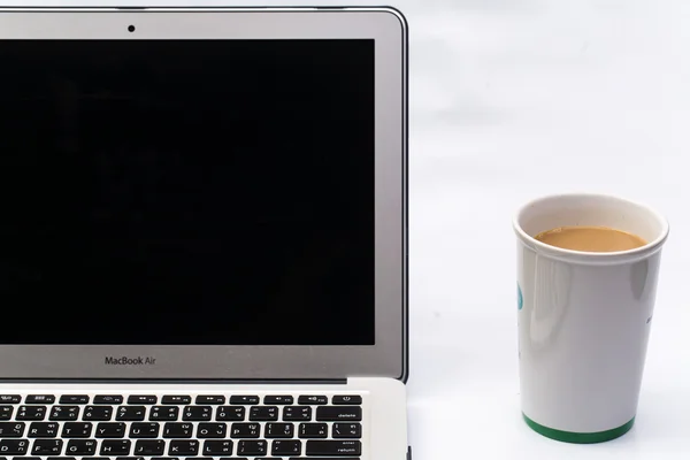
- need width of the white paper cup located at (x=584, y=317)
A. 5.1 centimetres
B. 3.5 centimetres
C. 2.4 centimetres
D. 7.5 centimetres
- D. 7.5 centimetres
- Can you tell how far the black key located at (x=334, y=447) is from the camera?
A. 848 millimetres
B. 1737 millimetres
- A. 848 millimetres
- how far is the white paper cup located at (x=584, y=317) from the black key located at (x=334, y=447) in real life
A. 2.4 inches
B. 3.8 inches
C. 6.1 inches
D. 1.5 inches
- C. 6.1 inches
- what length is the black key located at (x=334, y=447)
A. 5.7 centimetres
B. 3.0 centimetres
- B. 3.0 centimetres
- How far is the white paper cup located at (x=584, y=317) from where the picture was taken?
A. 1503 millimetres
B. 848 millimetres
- B. 848 millimetres
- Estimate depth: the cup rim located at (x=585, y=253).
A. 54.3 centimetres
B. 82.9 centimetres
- B. 82.9 centimetres
